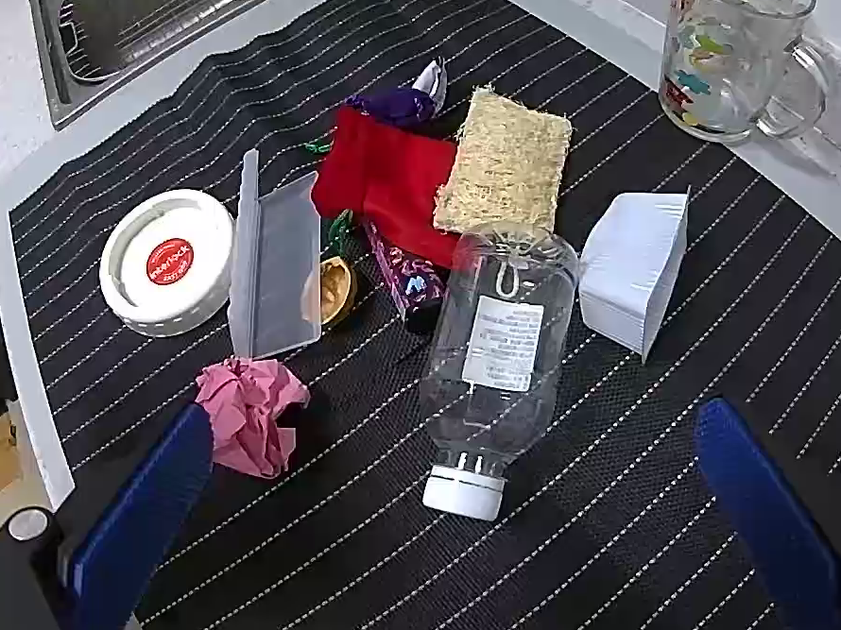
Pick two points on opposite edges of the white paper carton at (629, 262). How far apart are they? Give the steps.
Real span ≈ 7.5 cm
Edge pixels: (605, 336), (653, 193)
Span in the image = √((653 - 605)² + (336 - 193)²) = 151 px
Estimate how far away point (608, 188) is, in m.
0.339
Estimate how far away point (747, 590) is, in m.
0.207
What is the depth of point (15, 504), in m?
1.007
